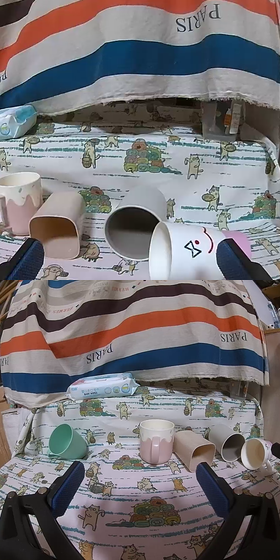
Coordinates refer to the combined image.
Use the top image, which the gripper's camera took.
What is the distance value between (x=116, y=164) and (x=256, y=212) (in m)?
0.33

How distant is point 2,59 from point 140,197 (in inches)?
19.52

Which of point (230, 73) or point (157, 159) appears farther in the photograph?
point (157, 159)

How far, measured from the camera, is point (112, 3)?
33.2cm

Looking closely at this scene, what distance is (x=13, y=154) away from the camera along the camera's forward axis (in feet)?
1.21

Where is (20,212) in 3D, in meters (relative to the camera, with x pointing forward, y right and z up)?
(0.271, -0.187, -0.106)

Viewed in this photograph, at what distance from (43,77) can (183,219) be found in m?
0.42

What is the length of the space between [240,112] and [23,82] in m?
0.48

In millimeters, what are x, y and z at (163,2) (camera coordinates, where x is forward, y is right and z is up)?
(359, 50, 285)

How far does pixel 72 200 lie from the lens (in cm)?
29.5

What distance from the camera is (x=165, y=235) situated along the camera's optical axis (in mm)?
207

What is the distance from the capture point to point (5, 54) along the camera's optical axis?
17.10 inches

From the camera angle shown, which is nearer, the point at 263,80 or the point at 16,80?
the point at 263,80

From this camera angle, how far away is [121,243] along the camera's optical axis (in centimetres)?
27.1

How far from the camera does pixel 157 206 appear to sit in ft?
0.86

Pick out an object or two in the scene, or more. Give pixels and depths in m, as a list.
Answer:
- grey cup (134,223): 0.311 m
- beige square cup (57,223): 0.284 m
- pink-and-cream mug (17,202): 0.268 m

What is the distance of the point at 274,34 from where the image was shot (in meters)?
0.32

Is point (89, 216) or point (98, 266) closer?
point (98, 266)
